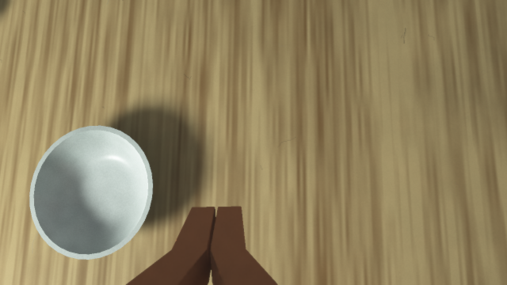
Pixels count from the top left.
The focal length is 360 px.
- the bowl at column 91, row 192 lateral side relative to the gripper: left
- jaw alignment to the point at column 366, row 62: right 8.8 cm and up 4.6 cm
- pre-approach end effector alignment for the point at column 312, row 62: right 5.4 cm and up 4.5 cm
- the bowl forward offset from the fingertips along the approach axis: 10.6 cm
